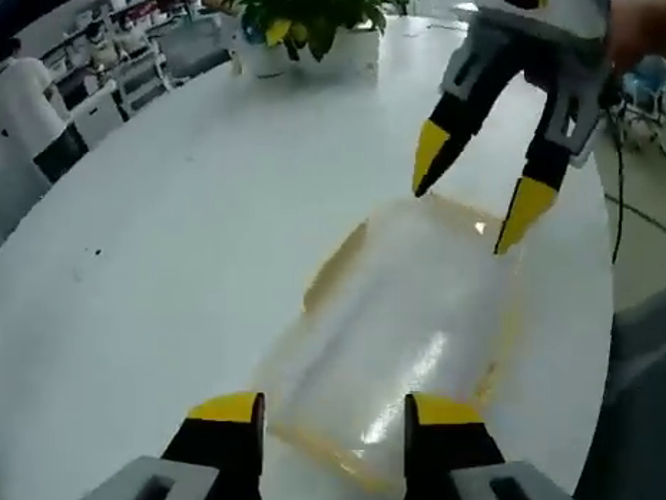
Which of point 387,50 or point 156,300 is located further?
point 387,50

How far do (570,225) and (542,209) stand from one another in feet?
0.66

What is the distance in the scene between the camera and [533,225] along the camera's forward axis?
267 mm

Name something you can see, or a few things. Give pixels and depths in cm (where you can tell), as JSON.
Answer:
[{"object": "potted plant", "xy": [308, 7], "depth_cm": 44.7}, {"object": "clear plastic food container", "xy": [406, 337]}]

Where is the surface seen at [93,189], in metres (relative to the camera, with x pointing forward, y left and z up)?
(0.520, 0.543, 0.138)

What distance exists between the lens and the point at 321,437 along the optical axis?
7.20 inches

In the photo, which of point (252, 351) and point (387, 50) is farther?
point (387, 50)

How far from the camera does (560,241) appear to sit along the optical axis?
0.812 ft

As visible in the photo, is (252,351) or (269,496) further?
(252,351)

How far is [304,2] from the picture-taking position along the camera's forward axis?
17.27 inches

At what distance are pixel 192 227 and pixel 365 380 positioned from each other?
27.6 cm

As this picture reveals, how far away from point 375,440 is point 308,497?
6.4 cm

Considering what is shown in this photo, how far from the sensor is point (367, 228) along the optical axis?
29.9 cm

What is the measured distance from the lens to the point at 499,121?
40.8 centimetres

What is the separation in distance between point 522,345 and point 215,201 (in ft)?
1.24

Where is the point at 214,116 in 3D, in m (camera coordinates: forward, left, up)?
(0.591, 0.264, 0.296)

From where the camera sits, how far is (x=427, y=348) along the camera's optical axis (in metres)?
0.21

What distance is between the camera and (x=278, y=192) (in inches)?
14.23
